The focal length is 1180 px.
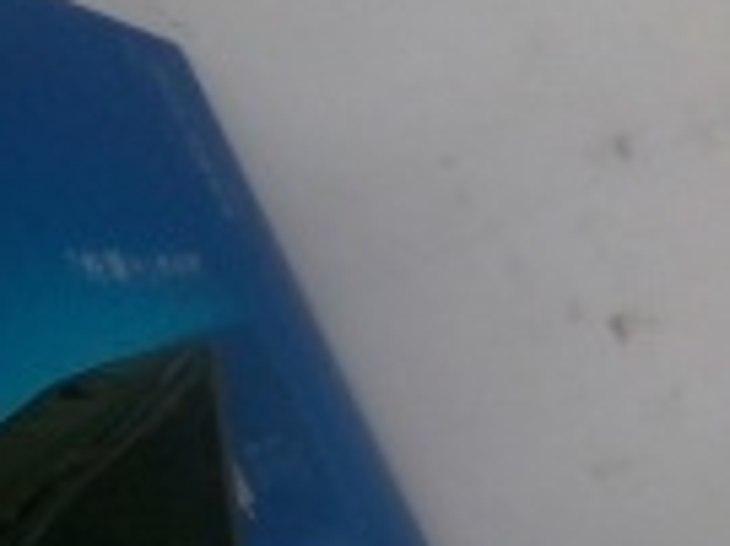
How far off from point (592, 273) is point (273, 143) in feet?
0.330

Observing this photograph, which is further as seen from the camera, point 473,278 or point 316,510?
point 473,278

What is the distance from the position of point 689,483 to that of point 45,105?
0.192 metres

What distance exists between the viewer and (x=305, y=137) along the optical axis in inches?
13.99

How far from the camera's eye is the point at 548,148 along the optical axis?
33.3 centimetres

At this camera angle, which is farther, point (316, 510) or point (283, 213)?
point (283, 213)

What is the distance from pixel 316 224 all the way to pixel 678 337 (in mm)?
110

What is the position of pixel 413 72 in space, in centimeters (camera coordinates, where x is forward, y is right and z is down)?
(34.4, 1.5, -5.7)

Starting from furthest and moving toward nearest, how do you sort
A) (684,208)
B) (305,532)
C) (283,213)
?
(283,213) > (684,208) > (305,532)

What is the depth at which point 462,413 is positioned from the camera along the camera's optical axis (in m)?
0.345

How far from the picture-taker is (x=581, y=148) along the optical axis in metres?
0.330

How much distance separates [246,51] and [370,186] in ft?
0.175

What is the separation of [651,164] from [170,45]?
142mm

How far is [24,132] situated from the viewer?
0.259m

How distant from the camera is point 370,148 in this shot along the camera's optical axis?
349 mm

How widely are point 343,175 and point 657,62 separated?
0.096 metres

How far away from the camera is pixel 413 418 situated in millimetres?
350

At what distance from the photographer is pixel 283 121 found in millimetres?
357

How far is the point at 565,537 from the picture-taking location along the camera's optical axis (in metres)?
0.338

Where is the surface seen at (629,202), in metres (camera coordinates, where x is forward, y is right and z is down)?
(0.327, 0.075, -0.020)

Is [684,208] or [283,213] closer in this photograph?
[684,208]

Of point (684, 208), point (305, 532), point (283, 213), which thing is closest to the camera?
point (305, 532)

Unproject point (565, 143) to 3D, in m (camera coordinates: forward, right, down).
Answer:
(0.332, 0.057, -0.037)
